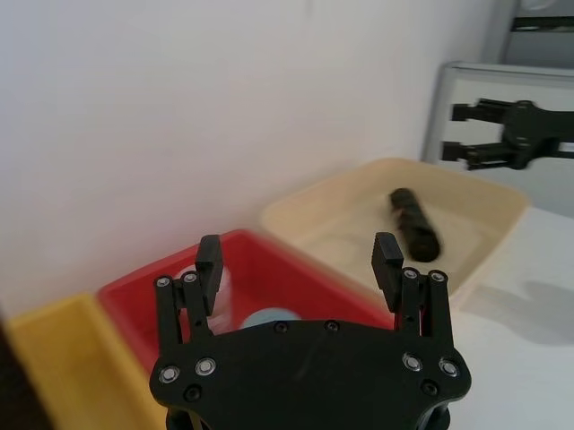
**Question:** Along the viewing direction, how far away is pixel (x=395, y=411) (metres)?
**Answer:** 0.091 metres

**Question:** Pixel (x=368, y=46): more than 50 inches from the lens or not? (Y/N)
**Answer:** N

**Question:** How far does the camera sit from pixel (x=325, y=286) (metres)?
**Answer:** 0.350 metres

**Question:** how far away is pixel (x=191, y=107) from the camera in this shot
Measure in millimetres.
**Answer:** 386 millimetres

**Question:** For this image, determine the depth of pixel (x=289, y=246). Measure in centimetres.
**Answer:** 39.8 centimetres

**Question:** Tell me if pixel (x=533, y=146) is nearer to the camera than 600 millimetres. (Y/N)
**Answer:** Y

